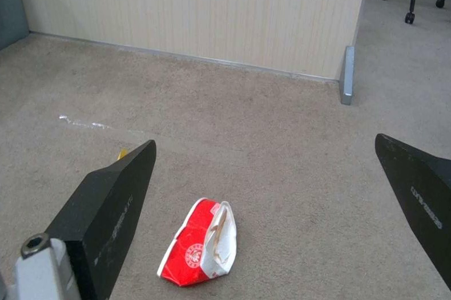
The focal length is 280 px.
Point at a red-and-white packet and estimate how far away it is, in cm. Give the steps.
Location: (201, 251)
Edge pixels: (178, 231), (234, 259)
Apparent size = √((234 − 178)² + (259 − 231)²) = 63 px
Physical size ≈ 11.1 cm
Depth = focal length × physical size ÷ apparent size = 280 × 11.1 ÷ 63 = 49.3 cm
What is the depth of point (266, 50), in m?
1.045
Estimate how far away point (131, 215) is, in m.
0.109
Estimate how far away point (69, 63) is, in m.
0.953
